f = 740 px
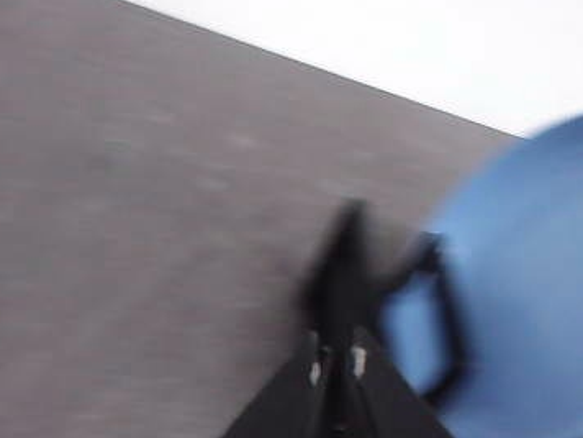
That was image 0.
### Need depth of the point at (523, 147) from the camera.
45 cm

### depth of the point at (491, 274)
44 cm

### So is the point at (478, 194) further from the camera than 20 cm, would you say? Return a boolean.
true

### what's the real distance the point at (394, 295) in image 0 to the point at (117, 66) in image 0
32 cm

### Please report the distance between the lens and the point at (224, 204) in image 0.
51 cm

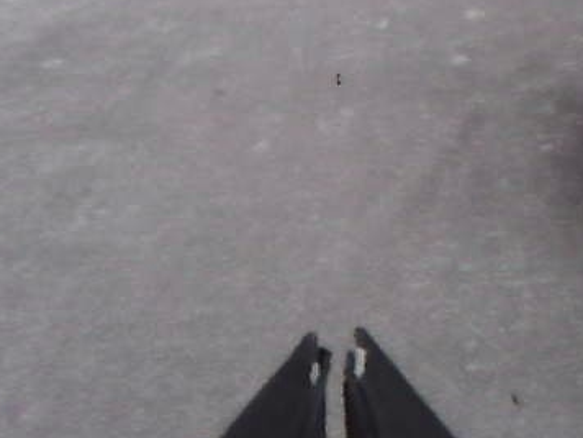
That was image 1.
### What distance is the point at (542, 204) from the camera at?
33 cm

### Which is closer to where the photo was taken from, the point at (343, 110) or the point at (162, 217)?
the point at (162, 217)

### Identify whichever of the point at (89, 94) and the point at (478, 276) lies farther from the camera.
the point at (89, 94)

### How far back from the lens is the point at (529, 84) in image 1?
42 cm

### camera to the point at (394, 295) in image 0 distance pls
45 cm

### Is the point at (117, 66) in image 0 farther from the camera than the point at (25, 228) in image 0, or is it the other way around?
the point at (117, 66) in image 0

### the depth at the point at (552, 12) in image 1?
49 cm

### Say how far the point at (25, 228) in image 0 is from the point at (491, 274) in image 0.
27 cm

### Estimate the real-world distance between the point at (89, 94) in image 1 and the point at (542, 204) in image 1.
30 cm

